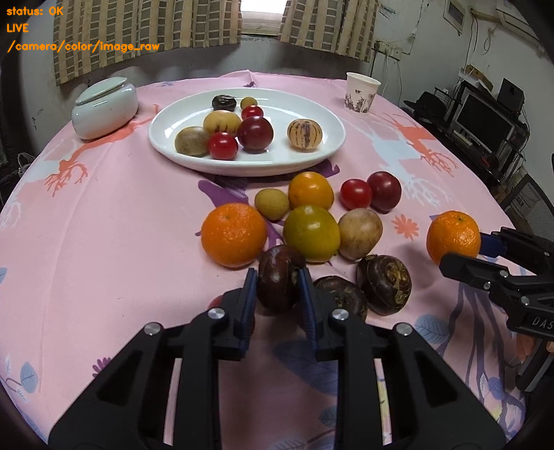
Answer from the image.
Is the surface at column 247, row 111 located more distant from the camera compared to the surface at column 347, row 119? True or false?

False.

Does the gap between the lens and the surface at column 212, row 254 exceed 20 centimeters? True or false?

False.

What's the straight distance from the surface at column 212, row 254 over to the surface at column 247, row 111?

Around 21.7 centimeters.

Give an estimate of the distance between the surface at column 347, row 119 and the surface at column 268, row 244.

Around 31.4 centimeters.

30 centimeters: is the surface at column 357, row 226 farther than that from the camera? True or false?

False.

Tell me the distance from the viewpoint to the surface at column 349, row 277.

Around 15.4 centimeters.

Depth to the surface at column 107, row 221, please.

Around 15.1 centimeters.

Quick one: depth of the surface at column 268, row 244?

Around 15.8 centimeters.

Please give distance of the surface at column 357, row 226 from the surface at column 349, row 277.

Around 4.1 centimeters.

